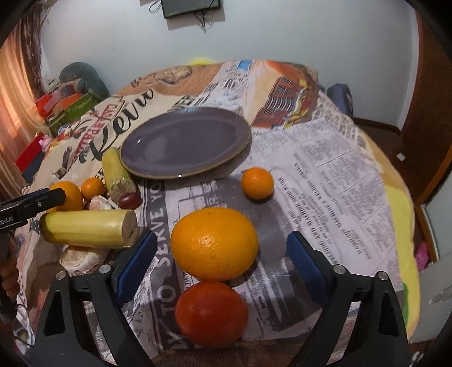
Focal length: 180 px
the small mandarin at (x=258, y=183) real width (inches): 1.3
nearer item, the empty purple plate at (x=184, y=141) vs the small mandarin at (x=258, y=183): small mandarin
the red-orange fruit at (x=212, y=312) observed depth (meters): 0.083
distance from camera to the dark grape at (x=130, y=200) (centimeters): 18.1
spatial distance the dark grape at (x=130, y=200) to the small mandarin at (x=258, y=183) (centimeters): 14.1
